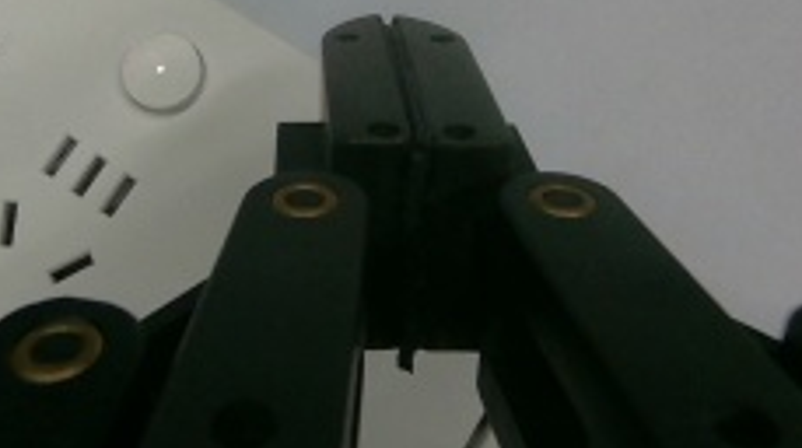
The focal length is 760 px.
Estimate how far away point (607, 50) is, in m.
0.171
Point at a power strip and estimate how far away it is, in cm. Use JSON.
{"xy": [50, 141], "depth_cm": 13.5}
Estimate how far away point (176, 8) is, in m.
0.141
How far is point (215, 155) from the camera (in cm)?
13.5
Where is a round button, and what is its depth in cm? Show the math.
Pixel: (166, 61)
Edges: (124, 73), (201, 73)
Span in the image = 201 - 124 = 77 px
True span ≈ 1.4 cm
Depth = focal length × true span / span in the image = 760 × 1.4 / 77 = 13.8 cm
